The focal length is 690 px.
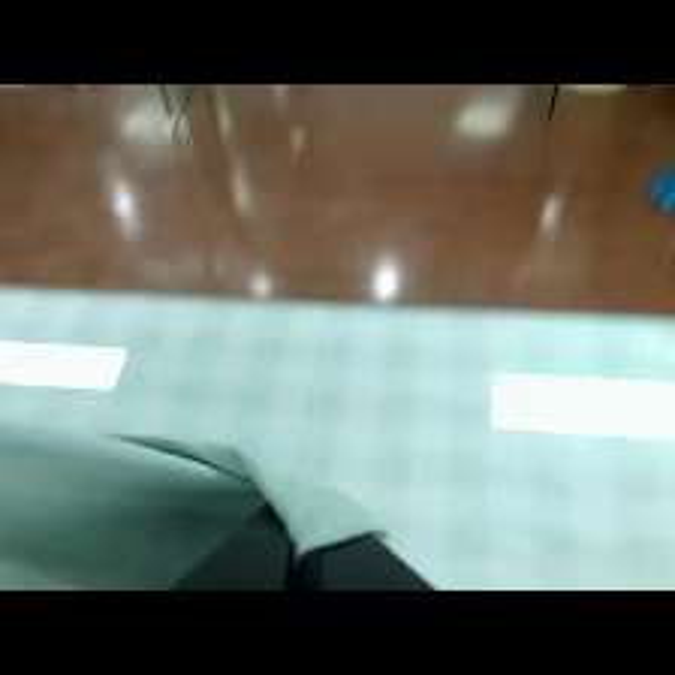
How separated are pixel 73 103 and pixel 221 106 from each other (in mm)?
252

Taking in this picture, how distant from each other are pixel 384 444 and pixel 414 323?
16.6 centimetres

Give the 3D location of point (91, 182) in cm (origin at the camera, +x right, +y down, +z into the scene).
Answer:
(-29.5, -28.3, 101.2)

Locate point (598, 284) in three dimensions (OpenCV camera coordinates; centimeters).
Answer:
(35.8, -10.6, 81.1)

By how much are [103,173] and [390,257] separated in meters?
0.456

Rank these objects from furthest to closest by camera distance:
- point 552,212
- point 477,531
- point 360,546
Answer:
point 552,212 > point 477,531 > point 360,546

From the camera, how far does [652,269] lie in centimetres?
81.7

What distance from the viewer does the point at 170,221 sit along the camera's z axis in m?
0.947

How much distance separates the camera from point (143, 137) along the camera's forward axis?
3.500 feet

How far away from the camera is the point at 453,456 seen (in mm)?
694

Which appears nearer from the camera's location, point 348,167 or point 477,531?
point 477,531

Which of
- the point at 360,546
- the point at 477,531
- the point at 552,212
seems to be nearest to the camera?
the point at 360,546

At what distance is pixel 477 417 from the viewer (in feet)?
2.361

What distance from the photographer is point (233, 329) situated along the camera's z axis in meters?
0.824

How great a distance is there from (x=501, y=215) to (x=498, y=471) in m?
0.376

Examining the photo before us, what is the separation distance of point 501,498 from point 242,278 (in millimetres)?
414

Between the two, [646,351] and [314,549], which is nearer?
[314,549]

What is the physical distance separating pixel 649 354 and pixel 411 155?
432 millimetres

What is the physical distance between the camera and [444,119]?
3.368 ft

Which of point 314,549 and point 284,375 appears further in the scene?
point 284,375

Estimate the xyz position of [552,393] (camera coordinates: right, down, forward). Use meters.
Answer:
(0.275, 0.019, 0.730)

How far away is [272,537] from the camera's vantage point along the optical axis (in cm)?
15.6

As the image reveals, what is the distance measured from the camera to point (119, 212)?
968 millimetres
